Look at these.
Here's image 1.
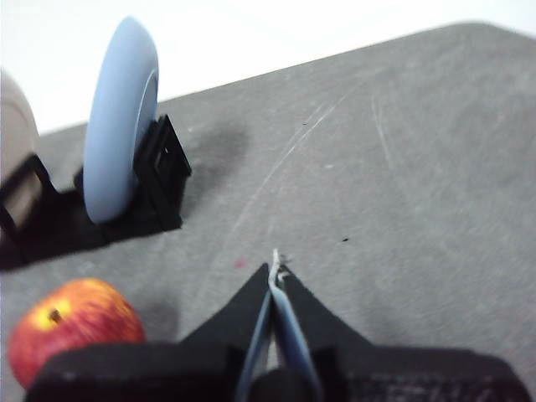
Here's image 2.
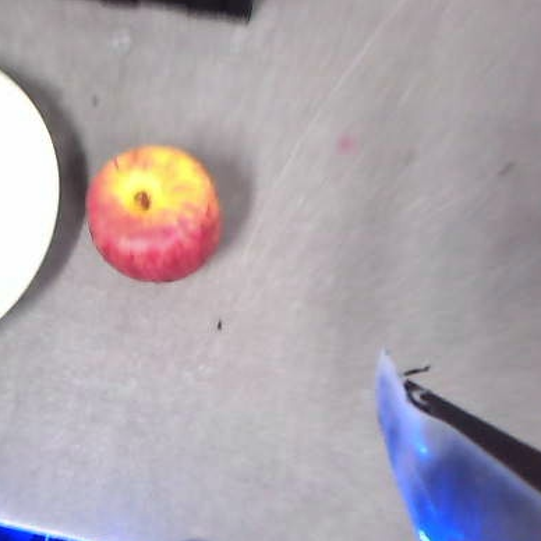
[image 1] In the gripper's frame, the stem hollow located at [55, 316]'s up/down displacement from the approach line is 76 mm down.
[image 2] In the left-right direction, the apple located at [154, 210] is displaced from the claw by 15 mm to the left.
